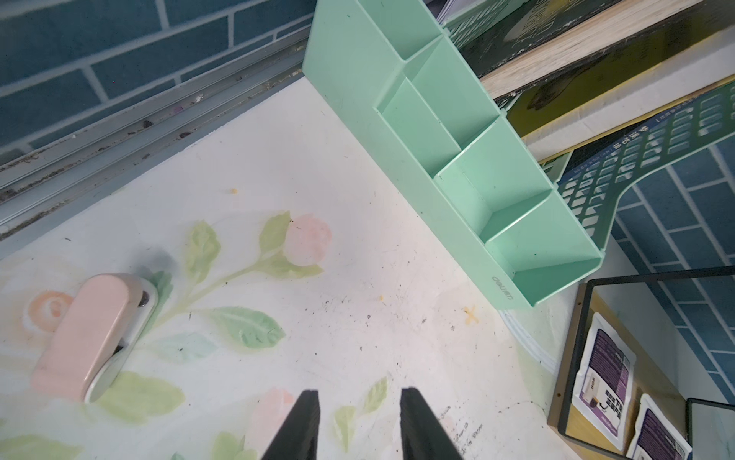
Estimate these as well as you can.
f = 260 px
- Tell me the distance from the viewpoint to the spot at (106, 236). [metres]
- 0.174 m
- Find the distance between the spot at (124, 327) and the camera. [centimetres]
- 14.6 cm
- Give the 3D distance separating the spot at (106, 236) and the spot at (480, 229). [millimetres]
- 323 mm
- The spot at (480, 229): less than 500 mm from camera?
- yes
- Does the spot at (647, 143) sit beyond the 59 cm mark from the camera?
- no
